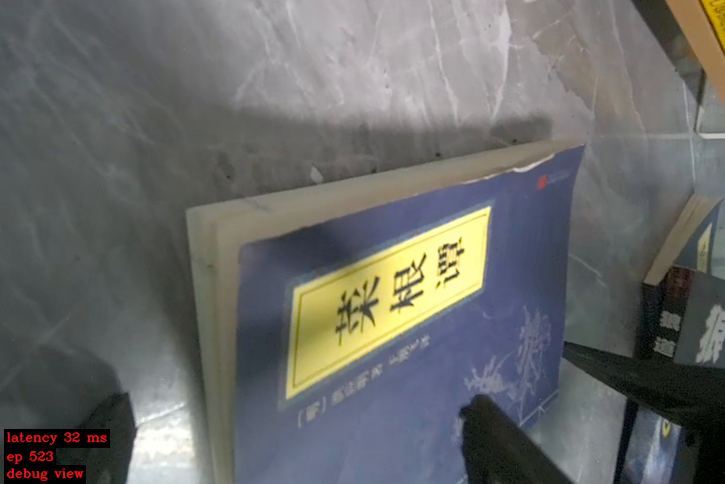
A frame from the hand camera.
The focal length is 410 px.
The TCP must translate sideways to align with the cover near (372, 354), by 2 cm right.
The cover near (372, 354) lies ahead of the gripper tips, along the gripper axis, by 3 cm.
